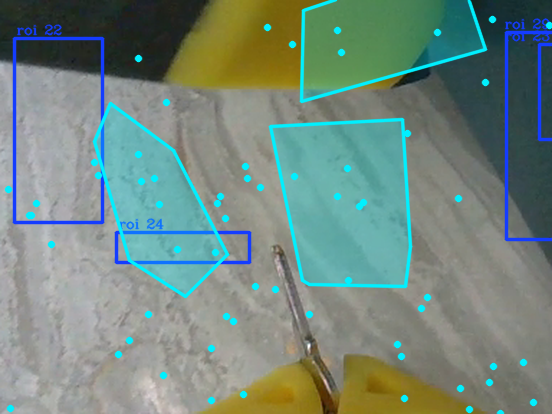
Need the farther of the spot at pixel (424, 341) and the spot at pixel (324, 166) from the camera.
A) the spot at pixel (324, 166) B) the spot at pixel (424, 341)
A
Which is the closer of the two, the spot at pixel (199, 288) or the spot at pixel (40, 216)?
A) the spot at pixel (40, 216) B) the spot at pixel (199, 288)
B
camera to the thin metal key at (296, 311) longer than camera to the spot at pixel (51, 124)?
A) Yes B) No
B
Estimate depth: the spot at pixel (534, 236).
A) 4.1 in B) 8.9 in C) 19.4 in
A
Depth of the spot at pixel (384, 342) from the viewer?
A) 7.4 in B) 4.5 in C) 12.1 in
B
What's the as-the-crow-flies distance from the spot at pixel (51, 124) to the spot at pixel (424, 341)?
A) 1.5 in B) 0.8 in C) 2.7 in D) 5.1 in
D
